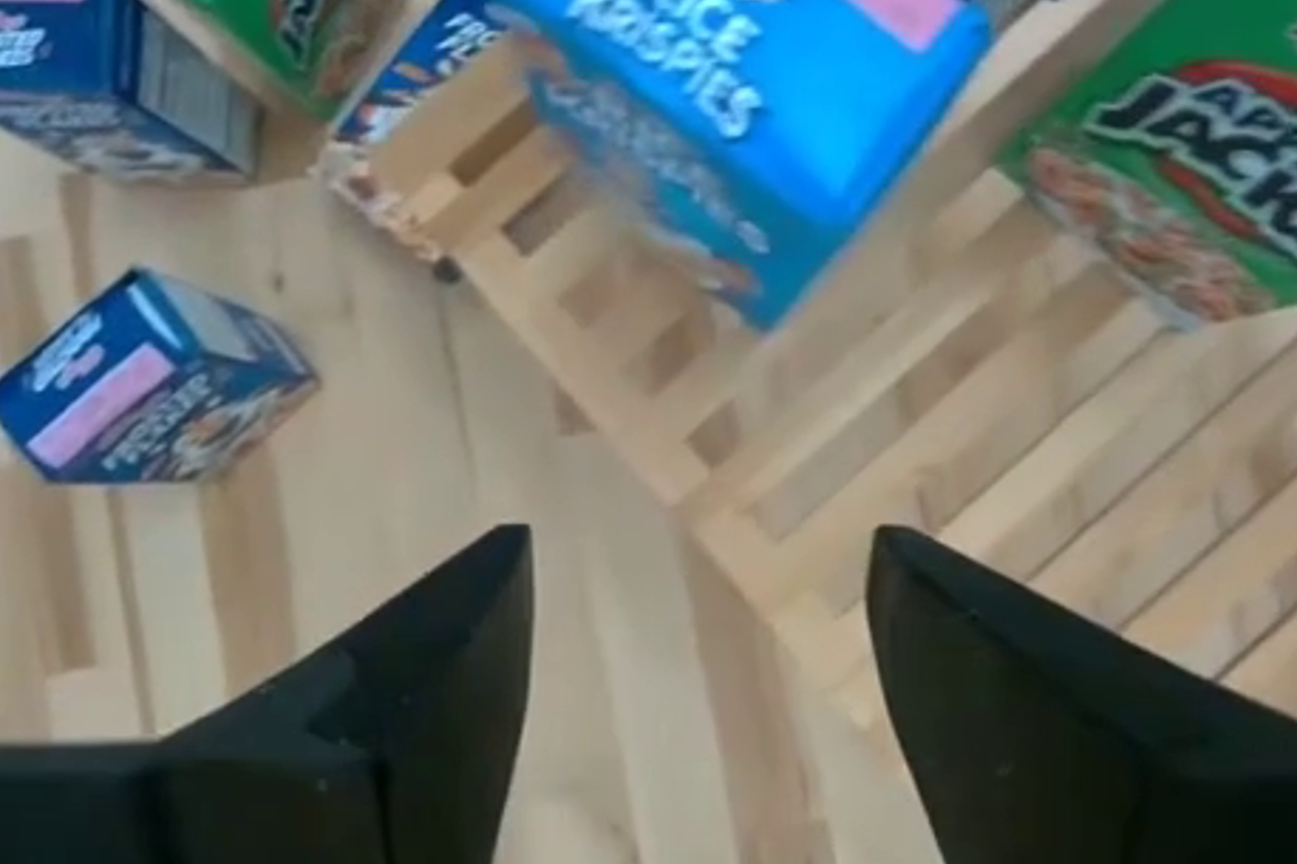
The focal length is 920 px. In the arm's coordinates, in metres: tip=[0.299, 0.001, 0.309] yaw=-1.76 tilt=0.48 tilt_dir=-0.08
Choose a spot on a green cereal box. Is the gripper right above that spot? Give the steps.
Green cereal box: pixel (1272, 154)
Where the gripper would land: (685, 540)
Gap right in the image ≈ 0.114 m
Gap up in the image ≈ 0.075 m
Image right, in the arm's axes = (cos(yaw), sin(yaw)) = (cos(-1.76), sin(-1.76)) = (-0.188, -0.982)
Image up, in the arm's axes = (-sin(yaw), cos(yaw)) = (0.982, -0.188)
Move = gap right * image right + gap up * image up = 0.114 * (-0.188, -0.982) + 0.075 * (0.982, -0.188) = (0.052, -0.126) m
New position = tip + move = (0.299, 0.001) + (0.052, -0.126) = (0.351, -0.125) m
Length of the move = sqrt(0.052^2 + (-0.126)^2) = 0.136 m
Lined up (within 0.02 m)? 0.136 >= 0.02, so no
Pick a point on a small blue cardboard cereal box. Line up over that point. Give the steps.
Small blue cardboard cereal box: pixel (171, 375)
Where the gripper would land: (685, 540)
Gap right in the image ≈ -0.173 m
Gap up in the image ≈ 0.054 m
Image right, in the arm's axes = (cos(yaw), sin(yaw)) = (cos(-1.76), sin(-1.76)) = (-0.188, -0.982)
Image up, in the arm's axes = (-sin(yaw), cos(yaw)) = (0.982, -0.188)
Move = gap right * image right + gap up * image up = -0.173 * (-0.188, -0.982) + 0.054 * (0.982, -0.188) = (0.086, 0.160) m
New position = tip + move = (0.299, 0.001) + (0.086, 0.160) = (0.385, 0.161) m
Length of the move = sqrt(0.086^2 + 0.160^2) = 0.182 m
Already lined up (within 0.02 m)? 0.182 >= 0.02, so no
